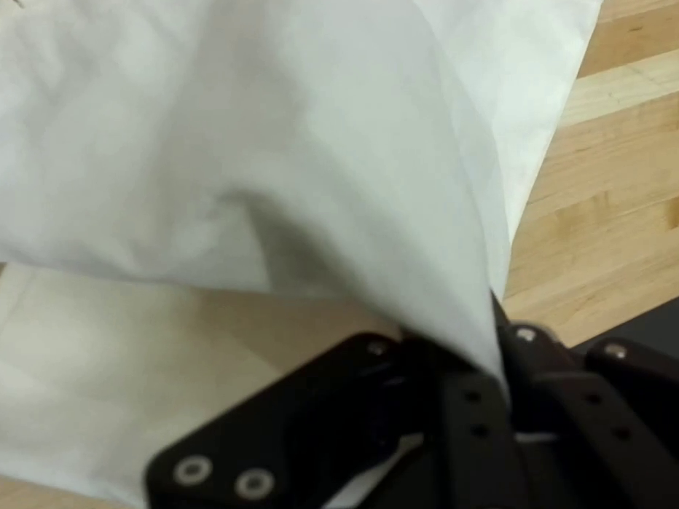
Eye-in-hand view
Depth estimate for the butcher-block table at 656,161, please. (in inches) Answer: Maybe 13.3 in.
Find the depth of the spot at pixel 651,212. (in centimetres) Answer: It's 35.7 cm away.
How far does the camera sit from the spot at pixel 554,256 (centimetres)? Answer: It's 34.0 cm away.
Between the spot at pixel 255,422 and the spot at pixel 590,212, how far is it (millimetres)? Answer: Straight line: 303 mm.
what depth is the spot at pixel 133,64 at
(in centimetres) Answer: About 17.2 cm from the camera.
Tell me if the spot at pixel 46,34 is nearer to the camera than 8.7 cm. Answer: No.
